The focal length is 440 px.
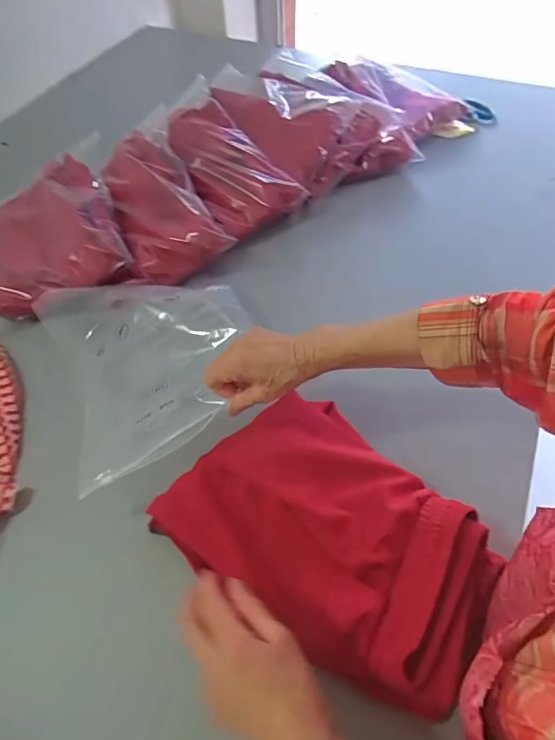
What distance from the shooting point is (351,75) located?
32.34 inches

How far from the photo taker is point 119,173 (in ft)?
2.289

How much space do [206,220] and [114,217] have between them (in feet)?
0.564

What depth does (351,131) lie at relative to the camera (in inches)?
30.03

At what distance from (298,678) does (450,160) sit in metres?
0.872

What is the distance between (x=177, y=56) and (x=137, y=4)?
1.149 feet

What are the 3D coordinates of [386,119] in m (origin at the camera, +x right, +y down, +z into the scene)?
(0.194, -0.447, 0.774)

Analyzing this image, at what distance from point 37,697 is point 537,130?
128.0cm

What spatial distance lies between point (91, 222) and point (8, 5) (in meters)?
1.428

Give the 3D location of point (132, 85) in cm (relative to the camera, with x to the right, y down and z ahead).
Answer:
(-44.5, -87.6, 132.4)

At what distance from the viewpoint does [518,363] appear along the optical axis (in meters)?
0.350

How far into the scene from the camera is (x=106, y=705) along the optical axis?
597 millimetres

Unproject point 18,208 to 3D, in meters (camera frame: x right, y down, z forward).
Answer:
(-0.415, -0.258, 0.693)

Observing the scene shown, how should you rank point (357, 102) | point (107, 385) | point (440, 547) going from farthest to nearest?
1. point (357, 102)
2. point (107, 385)
3. point (440, 547)

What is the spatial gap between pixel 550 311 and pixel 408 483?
0.225 m

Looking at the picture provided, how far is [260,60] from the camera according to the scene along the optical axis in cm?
118.6

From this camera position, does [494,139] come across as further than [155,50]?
No

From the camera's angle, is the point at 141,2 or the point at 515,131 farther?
the point at 141,2

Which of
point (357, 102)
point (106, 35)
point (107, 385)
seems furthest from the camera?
point (106, 35)

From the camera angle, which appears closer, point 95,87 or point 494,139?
point 494,139

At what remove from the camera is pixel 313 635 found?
1.274 feet

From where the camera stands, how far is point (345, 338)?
399mm

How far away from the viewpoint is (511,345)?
0.349 m
